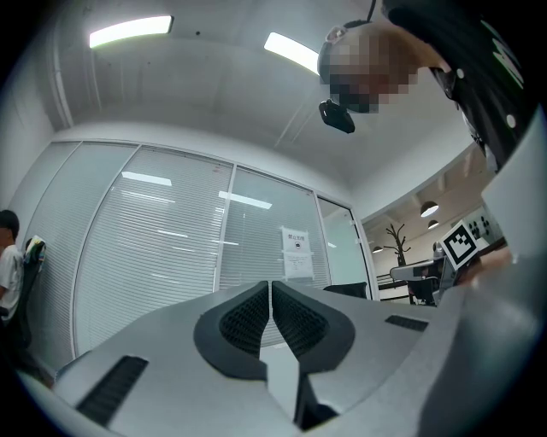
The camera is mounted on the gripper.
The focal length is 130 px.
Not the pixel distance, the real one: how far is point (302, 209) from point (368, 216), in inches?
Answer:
It comes to 52.4 in.
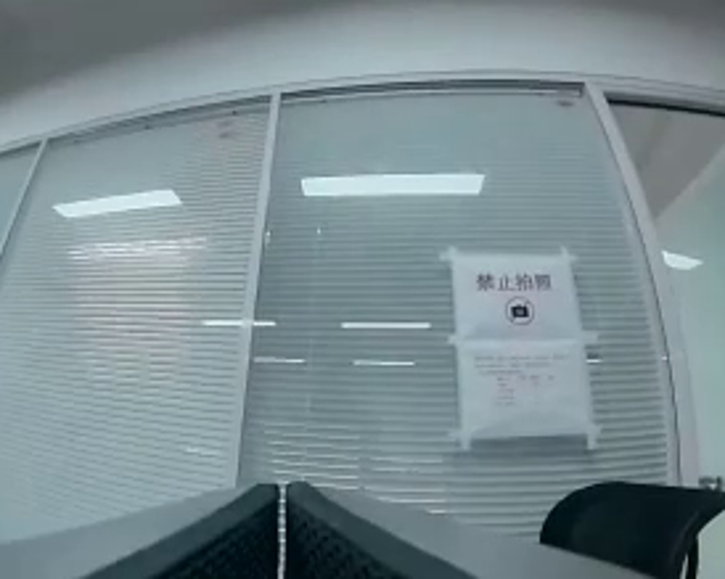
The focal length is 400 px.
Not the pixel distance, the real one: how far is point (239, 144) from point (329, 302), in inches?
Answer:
It comes to 24.8 in.
